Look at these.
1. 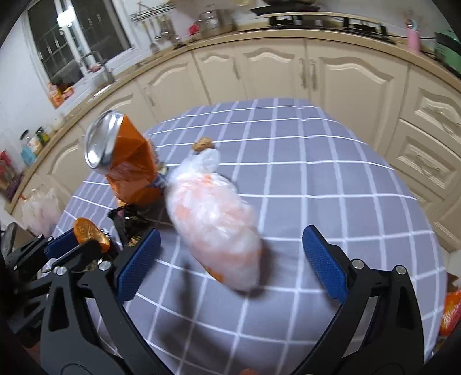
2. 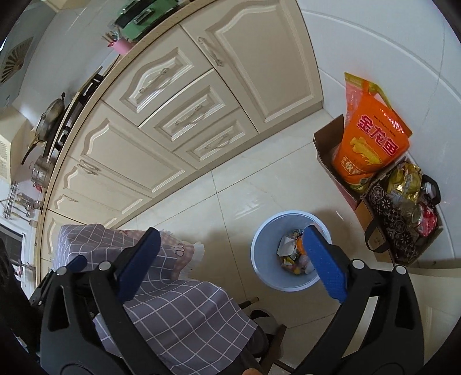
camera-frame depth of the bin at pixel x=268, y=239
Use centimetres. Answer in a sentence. The bin at pixel x=268, y=239 appears at a camera distance of 60.4 centimeters.
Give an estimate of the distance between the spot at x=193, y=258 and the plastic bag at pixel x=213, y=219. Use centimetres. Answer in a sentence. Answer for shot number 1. The spot at x=193, y=258 and the plastic bag at pixel x=213, y=219 are 6.9 centimeters apart.
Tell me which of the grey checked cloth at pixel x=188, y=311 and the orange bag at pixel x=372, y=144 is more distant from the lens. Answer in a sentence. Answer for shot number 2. Between the grey checked cloth at pixel x=188, y=311 and the orange bag at pixel x=372, y=144, the one lying at greater depth is the orange bag.
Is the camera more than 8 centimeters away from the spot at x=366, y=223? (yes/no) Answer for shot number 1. Yes.
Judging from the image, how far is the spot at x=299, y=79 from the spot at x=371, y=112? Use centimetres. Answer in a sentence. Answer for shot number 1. As the crow flies, the spot at x=299, y=79 to the spot at x=371, y=112 is 34.0 centimeters.
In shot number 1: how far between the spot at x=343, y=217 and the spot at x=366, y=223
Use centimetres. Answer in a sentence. As the crow flies, the spot at x=343, y=217 to the spot at x=366, y=223 is 2.1 centimeters.
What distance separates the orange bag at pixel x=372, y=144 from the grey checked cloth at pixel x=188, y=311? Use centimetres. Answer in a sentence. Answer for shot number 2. distance from the orange bag at pixel x=372, y=144 to the grey checked cloth at pixel x=188, y=311 is roughly 66.1 centimeters
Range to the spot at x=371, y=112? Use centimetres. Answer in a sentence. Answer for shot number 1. From the look of it, the spot at x=371, y=112 is 49.2 centimeters from the camera.
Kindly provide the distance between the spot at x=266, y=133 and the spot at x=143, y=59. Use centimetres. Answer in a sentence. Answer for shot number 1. The distance separating the spot at x=266, y=133 and the spot at x=143, y=59 is roughly 166.4 centimeters.
